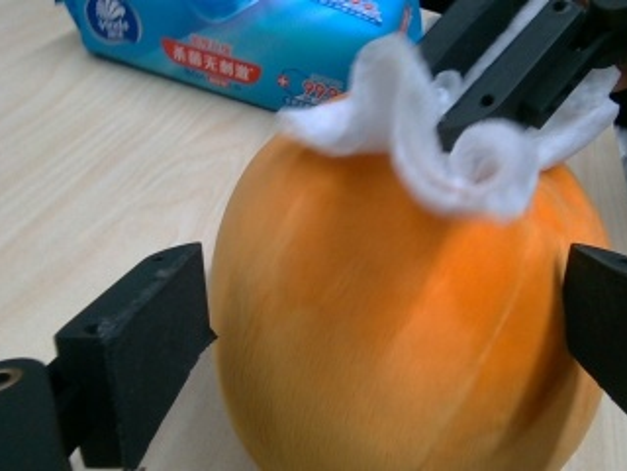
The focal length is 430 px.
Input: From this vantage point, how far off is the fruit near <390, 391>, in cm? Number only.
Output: 7.4
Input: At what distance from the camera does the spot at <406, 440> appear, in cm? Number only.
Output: 7.7
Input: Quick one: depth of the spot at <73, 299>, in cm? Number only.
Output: 17.4
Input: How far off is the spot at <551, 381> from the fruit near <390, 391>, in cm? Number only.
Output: 3.6
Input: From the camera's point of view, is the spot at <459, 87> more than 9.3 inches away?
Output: no
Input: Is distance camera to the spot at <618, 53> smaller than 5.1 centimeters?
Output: no
